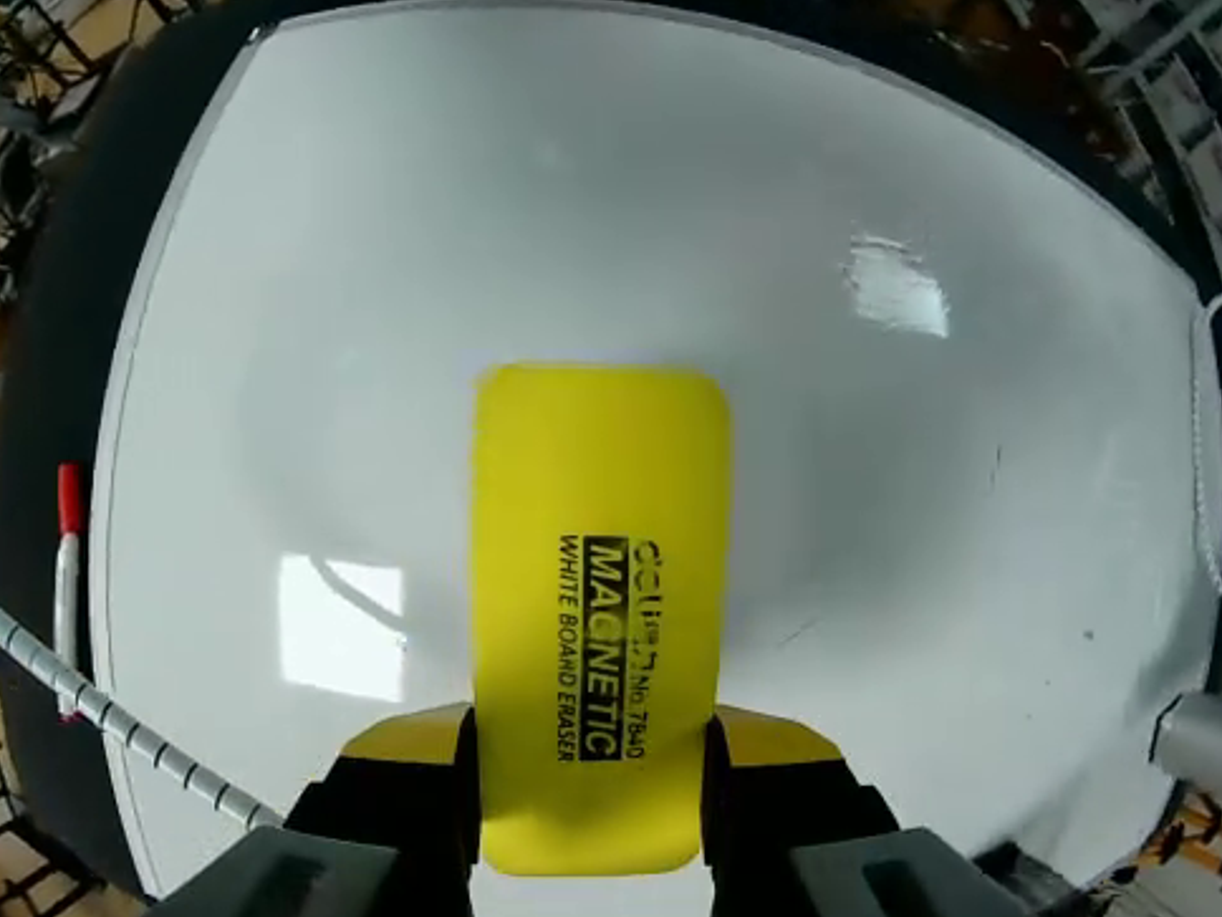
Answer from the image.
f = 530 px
From the image, the width of the yellow eraser seen at (597, 458) is estimated at 4.2 centimeters.
